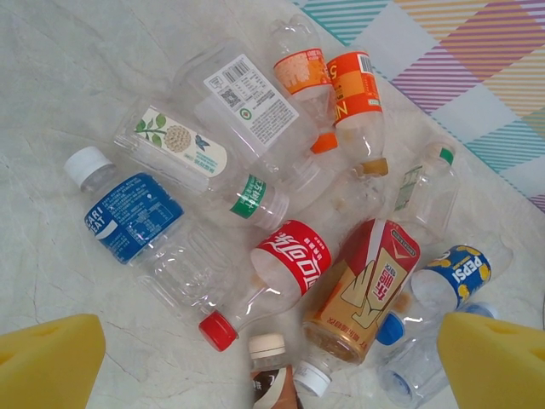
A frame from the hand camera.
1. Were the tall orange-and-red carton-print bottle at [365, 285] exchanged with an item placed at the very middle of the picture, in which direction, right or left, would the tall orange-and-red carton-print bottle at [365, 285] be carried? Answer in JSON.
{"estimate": "left"}
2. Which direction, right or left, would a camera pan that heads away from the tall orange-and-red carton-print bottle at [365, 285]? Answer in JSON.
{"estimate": "left"}
